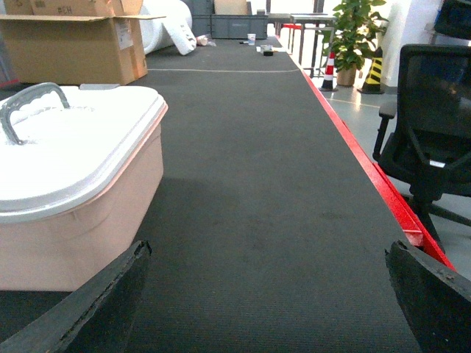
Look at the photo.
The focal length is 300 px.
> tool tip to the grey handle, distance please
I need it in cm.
37.7 cm
